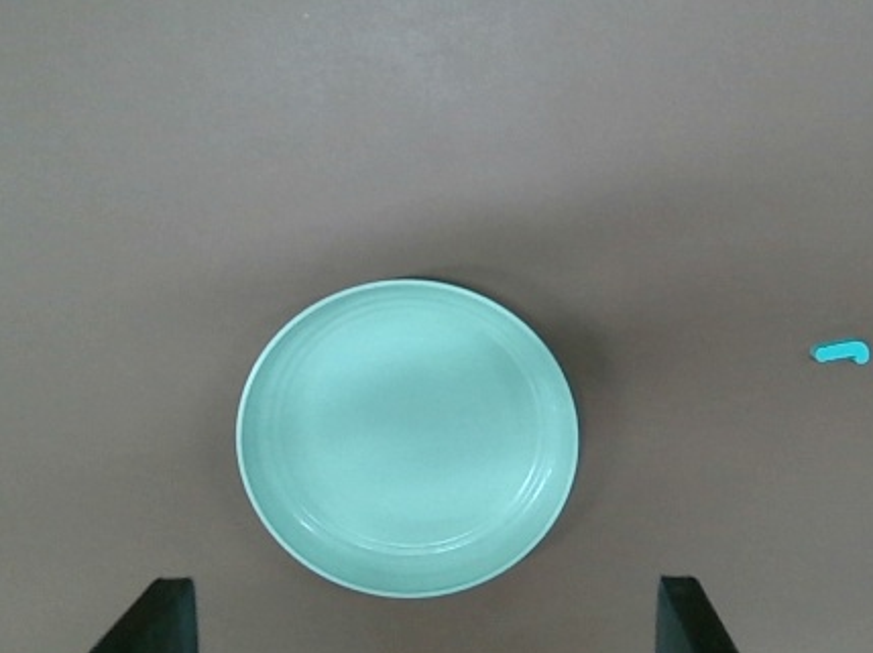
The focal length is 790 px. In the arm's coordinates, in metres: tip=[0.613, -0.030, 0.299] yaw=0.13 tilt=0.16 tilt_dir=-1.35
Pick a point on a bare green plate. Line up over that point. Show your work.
Bare green plate: at (408, 436)
Spot straight below the gripper: (452, 276)
Error right in the picture ≈ -0.029 m
Error up in the picture ≈ -0.097 m
Picture right, in the arm's axes = (cos(yaw), sin(yaw)) = (cos(0.13), sin(0.13)) = (0.992, 0.130)
Picture up, in the arm's axes = (-sin(yaw), cos(yaw)) = (-0.130, 0.992)
Move = error right × picture right + error up × picture up = -0.029 × (0.992, 0.130) + (-0.097) × (-0.130, 0.992) = (-0.016, -0.100) m
Target = tip + move = (0.613, -0.030) + (-0.016, -0.100) = (0.597, -0.130) m
Distance to move = √((-0.016)² + (-0.100)²) = 0.101 m
Already lined up (within 0.02 m)? 0.101 ≥ 0.02, so no
